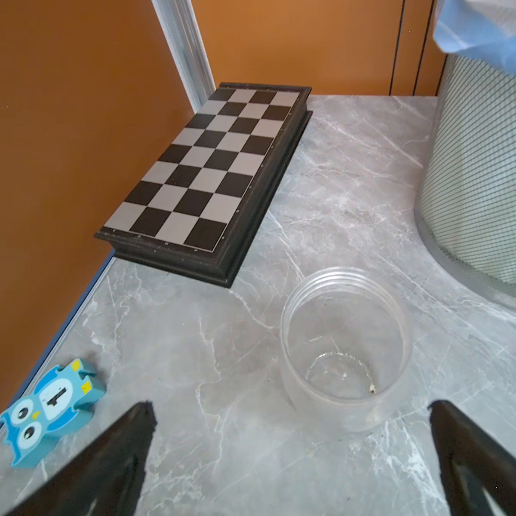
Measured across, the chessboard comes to 160 mm.
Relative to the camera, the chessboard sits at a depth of 311 mm.
